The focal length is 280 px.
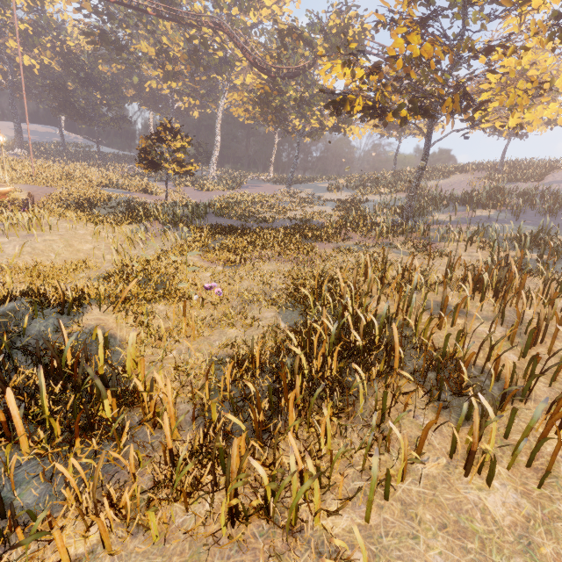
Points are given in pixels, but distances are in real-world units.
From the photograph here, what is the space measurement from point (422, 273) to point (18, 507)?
12184mm

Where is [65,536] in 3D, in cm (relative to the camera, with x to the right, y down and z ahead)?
(-263, 312, 343)

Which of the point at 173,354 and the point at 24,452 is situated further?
the point at 173,354

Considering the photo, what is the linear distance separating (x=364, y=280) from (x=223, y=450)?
308 inches

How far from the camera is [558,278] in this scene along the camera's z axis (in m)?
10.1

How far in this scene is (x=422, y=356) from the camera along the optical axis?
260 inches

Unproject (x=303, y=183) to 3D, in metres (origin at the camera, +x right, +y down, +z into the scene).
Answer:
(3.91, -17.10, 49.06)

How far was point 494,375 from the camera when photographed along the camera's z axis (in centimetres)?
556

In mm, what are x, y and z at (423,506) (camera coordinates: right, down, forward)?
(1900, 3000, 3742)

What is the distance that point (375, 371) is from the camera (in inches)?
237

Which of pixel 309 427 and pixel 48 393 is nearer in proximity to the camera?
pixel 309 427

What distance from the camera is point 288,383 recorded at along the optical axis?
19.6ft

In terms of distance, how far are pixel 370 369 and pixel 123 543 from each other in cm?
472

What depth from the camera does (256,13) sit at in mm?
43250

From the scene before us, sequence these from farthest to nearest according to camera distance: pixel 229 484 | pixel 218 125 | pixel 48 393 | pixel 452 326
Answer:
1. pixel 218 125
2. pixel 452 326
3. pixel 48 393
4. pixel 229 484

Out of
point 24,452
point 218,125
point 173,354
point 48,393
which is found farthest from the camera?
point 218,125

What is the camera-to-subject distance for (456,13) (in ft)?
30.4

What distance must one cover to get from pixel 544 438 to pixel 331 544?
318 centimetres

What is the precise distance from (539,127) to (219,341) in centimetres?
4031

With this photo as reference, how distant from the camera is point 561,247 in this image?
527 inches

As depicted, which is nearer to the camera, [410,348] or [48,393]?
[48,393]

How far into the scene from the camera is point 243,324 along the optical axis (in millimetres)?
8547

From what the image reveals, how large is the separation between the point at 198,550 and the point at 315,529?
4.72ft
